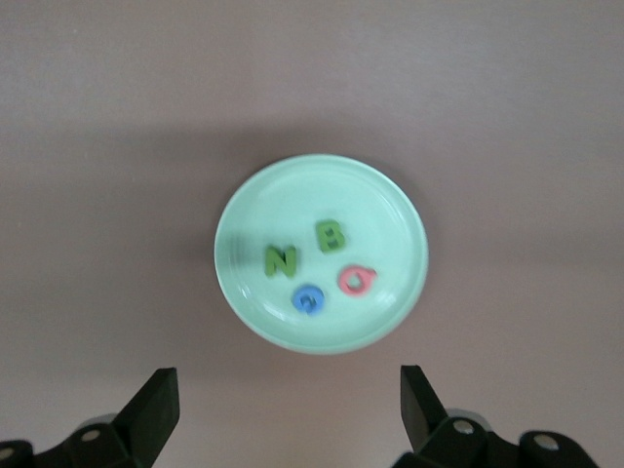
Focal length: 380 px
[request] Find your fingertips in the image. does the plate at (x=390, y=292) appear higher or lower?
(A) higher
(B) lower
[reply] (A) higher
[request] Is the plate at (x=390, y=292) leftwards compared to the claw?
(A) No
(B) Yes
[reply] (A) No
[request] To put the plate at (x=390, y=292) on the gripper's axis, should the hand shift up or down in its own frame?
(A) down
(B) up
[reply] (A) down
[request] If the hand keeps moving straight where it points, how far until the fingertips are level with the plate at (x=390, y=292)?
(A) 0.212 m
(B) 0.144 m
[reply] (A) 0.212 m
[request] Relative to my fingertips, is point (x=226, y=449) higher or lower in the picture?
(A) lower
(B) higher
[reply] (A) lower
